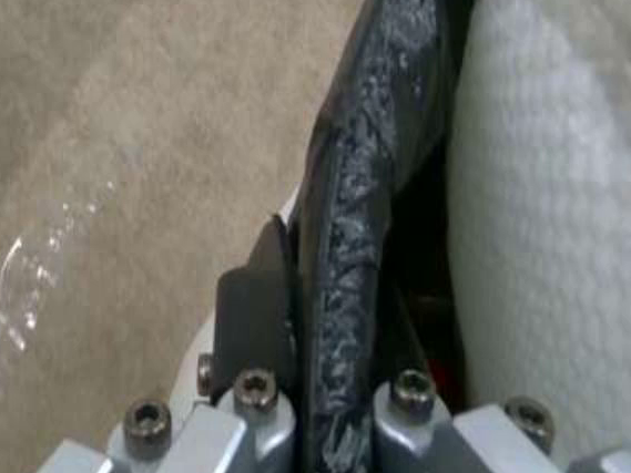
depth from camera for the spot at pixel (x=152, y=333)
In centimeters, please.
52.1 centimeters
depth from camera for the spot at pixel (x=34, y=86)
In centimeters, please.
56.6 centimeters
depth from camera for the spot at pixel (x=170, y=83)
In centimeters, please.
66.1 centimeters
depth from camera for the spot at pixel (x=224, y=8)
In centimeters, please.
76.4 centimeters
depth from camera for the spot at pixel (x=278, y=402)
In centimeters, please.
9.8 centimeters
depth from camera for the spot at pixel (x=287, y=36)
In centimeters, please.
80.9 centimeters
